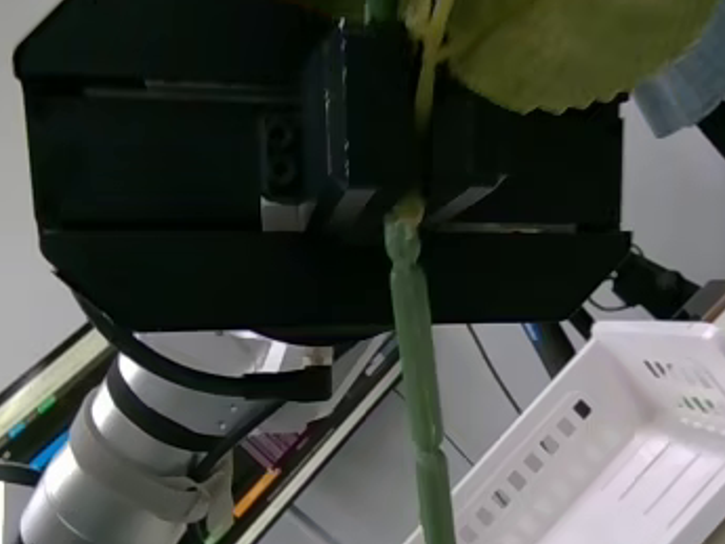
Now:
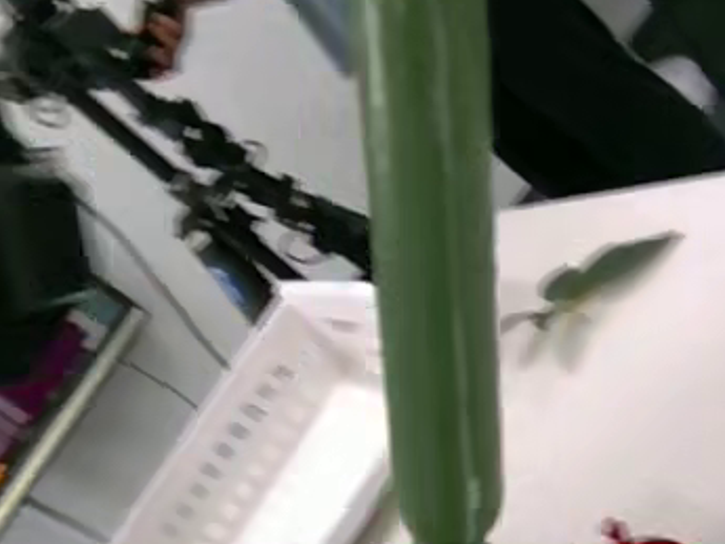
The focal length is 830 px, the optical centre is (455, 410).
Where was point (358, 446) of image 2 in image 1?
[662, 495]
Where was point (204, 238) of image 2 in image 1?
hidden
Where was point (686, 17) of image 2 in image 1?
out of view
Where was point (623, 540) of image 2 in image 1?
out of view
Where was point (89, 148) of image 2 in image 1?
hidden
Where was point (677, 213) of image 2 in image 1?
out of view
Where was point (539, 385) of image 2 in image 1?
out of view
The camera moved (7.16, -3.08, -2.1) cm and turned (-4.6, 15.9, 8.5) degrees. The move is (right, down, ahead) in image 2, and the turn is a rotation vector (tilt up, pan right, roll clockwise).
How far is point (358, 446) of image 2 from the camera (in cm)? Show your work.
Match in image 1: (662, 495)
Lens distortion: small
Corrected for the turn = (662, 495) rotated by (4.6, -15.9, -8.5) degrees = (433, 413)
Parallax in x = 433 − 358 = 75 px
Pixels from centre = 433 − 455 = -22 px
Depth = (focal length × move right − pixels from centre × move ahead) / parallax = (830 × 7.16 − (-22) × (-2.1)) / 75 = (5942.8 − 46.2) / 75 = 5896.6 / 75 = 78.6 cm
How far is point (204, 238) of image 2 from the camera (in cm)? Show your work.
Match in image 1: hidden, so can't triangulate
Depth by eye ≈ 117.2 cm
